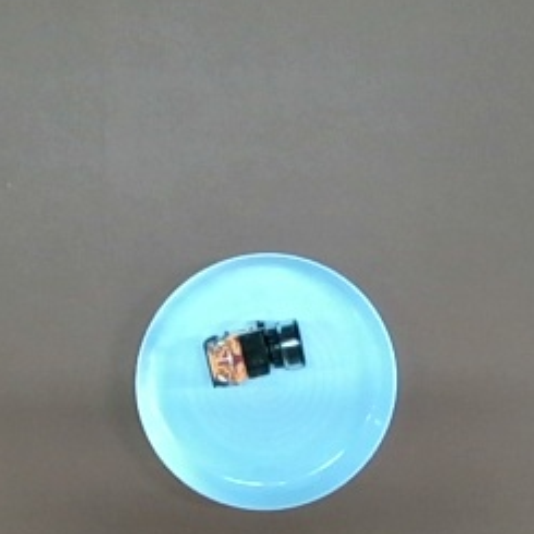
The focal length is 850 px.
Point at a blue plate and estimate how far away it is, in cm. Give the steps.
Location: (267, 443)
Edge pixels: (136, 381), (395, 381)
Size in pixels = 395 - 136 = 259 px
Actual size ~ 18.3 cm
Distance = focal length * actual size / size in pixels = 850 * 18.3 / 259 = 60.1 cm
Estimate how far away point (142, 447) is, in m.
0.62
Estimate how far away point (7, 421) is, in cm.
61.7
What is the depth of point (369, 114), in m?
0.58
